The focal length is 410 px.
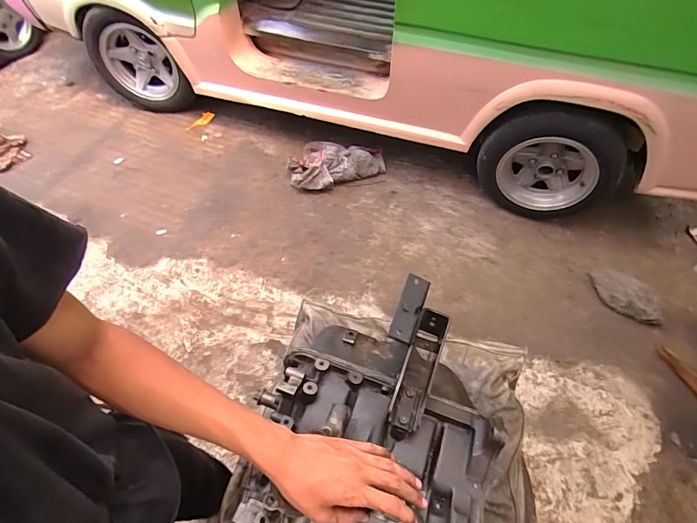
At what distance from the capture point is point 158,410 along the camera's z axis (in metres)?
0.420

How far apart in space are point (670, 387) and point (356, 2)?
6.241 ft

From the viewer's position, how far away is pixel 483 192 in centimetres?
175.2

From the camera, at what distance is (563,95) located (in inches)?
50.74

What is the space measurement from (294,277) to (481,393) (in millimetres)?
924

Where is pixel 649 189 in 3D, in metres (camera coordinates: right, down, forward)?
(1.089, -0.262, 1.464)

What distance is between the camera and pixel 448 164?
1.765 meters

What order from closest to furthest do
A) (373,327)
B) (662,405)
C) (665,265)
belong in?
(373,327)
(662,405)
(665,265)

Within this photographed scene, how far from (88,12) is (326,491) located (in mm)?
2084

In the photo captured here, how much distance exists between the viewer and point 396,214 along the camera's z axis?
5.565 ft

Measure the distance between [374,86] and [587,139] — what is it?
0.795m

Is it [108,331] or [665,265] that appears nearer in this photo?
[108,331]

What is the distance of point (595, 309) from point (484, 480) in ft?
3.865

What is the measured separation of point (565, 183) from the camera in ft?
5.114

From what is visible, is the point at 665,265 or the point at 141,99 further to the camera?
the point at 141,99

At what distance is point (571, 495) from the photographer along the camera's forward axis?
120.6 centimetres

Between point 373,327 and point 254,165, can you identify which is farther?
point 254,165

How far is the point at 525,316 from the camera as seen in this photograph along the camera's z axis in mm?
1505

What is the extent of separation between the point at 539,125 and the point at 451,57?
0.390 m

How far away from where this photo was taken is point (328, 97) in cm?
165.5

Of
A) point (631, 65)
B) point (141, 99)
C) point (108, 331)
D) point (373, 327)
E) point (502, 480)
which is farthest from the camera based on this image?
point (141, 99)

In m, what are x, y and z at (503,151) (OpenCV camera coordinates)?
(0.601, -0.428, 1.569)

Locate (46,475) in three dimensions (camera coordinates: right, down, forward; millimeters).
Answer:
(-200, 142, 268)
